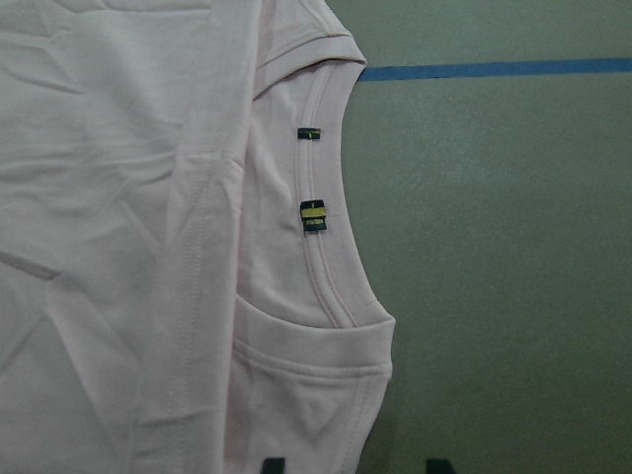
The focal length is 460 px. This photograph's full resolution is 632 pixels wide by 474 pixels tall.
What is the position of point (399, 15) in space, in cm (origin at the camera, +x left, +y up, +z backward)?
(-5.1, 13.7, -28.4)

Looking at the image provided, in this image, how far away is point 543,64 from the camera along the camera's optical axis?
26.1 cm

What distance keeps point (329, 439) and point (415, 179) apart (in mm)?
131

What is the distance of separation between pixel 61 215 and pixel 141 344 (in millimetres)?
85

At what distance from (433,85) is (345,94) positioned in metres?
0.05

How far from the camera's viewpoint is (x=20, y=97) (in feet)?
0.90

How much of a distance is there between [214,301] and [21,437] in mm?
98

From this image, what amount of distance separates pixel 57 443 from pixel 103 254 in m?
0.09

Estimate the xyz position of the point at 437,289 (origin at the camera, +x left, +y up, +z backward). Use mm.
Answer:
(-56, -25, -210)

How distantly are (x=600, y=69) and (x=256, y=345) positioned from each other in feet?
0.79

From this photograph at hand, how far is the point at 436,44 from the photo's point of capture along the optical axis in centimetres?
27.2

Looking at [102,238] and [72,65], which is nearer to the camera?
[102,238]

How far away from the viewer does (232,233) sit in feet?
0.72

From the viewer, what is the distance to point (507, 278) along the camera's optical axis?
0.689ft

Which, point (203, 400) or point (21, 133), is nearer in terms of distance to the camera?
point (203, 400)

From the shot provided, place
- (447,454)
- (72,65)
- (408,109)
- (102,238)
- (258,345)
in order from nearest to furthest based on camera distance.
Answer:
(447,454) → (258,345) → (102,238) → (408,109) → (72,65)

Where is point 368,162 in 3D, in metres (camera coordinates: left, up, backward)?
(-0.027, 0.039, -0.241)

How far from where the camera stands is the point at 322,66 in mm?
269

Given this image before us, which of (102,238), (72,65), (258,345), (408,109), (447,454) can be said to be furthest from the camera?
(72,65)

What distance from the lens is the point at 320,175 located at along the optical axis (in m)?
0.24

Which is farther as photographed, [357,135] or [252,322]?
[357,135]

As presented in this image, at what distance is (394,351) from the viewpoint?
20.0 centimetres

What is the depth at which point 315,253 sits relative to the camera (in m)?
0.22
